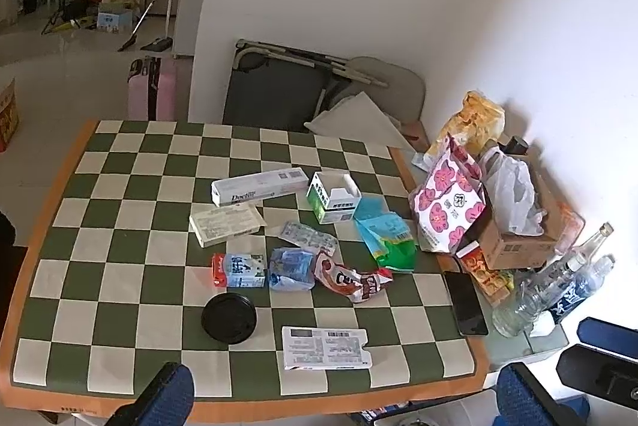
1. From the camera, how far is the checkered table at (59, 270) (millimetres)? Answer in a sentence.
The estimated depth of the checkered table at (59, 270) from the camera is 485 millimetres.
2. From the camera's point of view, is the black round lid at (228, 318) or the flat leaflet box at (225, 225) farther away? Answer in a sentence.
Seen from the camera, of the flat leaflet box at (225, 225) and the black round lid at (228, 318) the further one is the flat leaflet box.
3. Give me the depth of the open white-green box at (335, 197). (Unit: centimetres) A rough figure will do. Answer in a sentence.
Measured from the camera, the open white-green box at (335, 197) is 70 centimetres away.
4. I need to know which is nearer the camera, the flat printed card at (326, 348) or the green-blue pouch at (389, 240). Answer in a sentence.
Between the flat printed card at (326, 348) and the green-blue pouch at (389, 240), the one more in the foreground is the flat printed card.
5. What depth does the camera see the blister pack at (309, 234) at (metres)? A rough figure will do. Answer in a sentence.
Looking through the camera, the blister pack at (309, 234) is about 0.72 metres away.
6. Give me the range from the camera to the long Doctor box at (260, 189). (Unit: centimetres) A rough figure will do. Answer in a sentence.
The depth of the long Doctor box at (260, 189) is 72 centimetres.
